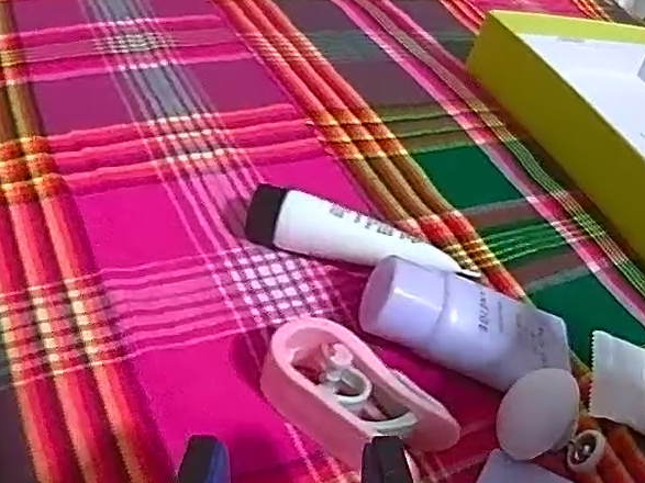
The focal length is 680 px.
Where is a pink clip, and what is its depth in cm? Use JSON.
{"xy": [321, 380], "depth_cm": 16.7}
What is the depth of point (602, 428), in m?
0.187
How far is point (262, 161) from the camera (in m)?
0.235
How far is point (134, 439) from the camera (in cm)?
15.6
